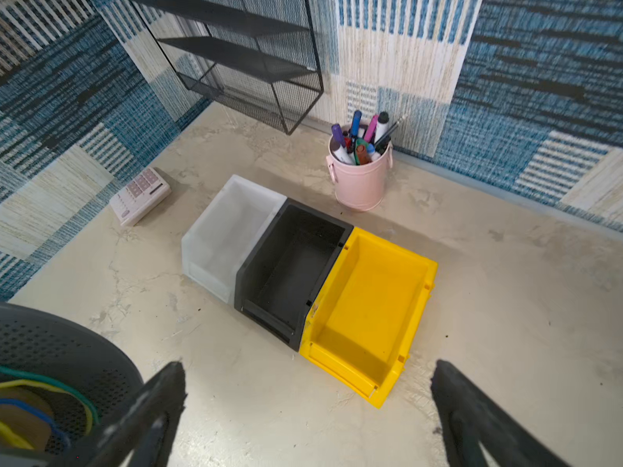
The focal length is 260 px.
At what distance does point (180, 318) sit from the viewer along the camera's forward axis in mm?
453

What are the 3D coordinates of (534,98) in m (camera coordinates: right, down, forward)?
(0.306, -0.173, 0.360)

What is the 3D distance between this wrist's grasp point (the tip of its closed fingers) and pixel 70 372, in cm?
16.9

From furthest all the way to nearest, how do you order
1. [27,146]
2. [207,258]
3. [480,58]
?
[27,146] → [207,258] → [480,58]

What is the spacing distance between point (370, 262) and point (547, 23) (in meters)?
0.343

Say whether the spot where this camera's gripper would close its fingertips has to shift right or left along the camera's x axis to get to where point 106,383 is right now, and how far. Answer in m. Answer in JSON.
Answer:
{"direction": "left", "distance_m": 0.139}

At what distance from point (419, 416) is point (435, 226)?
0.875ft

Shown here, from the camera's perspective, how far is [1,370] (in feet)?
0.487

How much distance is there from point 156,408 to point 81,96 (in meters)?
0.727

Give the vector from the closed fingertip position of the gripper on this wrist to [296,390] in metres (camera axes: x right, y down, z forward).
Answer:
(-0.019, 0.158, 0.279)

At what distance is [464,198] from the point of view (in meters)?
0.464

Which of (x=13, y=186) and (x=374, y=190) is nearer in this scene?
(x=374, y=190)

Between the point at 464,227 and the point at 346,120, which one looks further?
the point at 346,120

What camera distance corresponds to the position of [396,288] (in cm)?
41.1

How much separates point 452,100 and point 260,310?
43.4 cm

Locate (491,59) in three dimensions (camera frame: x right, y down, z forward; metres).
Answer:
(0.244, -0.222, 0.356)

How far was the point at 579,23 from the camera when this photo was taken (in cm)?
28.6

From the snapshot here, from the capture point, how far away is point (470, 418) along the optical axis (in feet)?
0.245

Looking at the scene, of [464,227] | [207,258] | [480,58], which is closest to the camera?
[480,58]

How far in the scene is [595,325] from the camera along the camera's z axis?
0.350m

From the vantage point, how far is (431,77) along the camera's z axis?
1.371ft

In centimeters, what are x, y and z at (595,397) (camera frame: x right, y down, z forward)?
(34.0, 18.3, 31.9)

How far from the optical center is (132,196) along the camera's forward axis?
58.3 cm

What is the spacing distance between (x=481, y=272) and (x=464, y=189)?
147 mm

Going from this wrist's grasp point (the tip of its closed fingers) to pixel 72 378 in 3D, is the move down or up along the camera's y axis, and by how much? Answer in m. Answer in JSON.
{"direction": "down", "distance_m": 0.038}

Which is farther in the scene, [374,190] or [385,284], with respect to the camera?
[374,190]

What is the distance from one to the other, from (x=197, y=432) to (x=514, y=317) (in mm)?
469
